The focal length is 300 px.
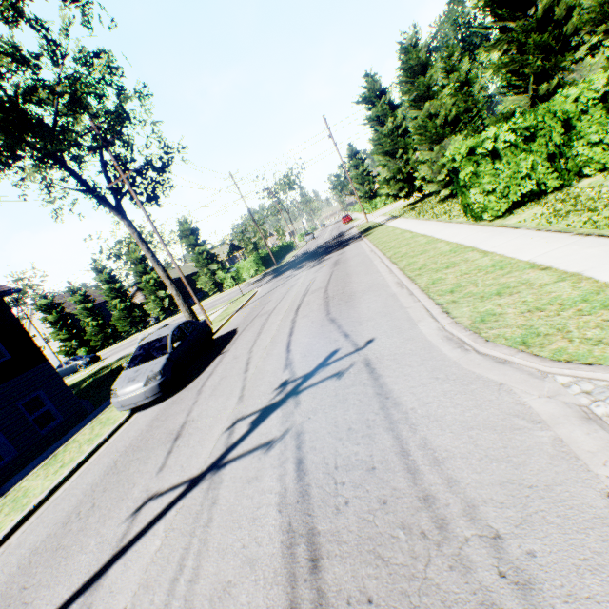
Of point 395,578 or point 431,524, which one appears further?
point 431,524

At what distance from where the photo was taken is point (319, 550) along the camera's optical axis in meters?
2.73

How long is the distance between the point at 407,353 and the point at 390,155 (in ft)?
93.4

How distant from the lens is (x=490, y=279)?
6055 mm

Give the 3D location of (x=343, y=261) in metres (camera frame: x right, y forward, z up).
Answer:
(2.28, 17.59, 2.50)

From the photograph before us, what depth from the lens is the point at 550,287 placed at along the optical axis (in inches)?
188

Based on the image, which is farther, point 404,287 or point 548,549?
point 404,287

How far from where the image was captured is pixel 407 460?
10.4 ft

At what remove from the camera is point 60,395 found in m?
13.7

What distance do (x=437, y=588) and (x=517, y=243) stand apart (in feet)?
24.3

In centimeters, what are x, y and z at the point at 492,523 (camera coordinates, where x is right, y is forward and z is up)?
(142, 230, -166)

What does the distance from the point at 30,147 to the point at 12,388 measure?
1391 centimetres

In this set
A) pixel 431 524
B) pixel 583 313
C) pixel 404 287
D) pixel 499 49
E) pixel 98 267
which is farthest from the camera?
pixel 98 267

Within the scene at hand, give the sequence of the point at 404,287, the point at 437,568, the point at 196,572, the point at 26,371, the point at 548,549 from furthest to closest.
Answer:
the point at 26,371 > the point at 404,287 > the point at 196,572 > the point at 437,568 > the point at 548,549

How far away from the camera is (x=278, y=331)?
33.3 ft

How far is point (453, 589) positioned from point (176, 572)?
278cm

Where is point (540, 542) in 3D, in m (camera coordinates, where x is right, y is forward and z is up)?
(1.61, 2.08, -1.63)

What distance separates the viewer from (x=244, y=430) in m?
5.28

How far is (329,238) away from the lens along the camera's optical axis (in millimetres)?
41844

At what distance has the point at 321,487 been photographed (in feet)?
11.0

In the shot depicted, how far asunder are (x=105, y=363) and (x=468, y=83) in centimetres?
4542

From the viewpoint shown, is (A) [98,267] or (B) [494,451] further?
(A) [98,267]

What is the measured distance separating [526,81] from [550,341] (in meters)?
17.1
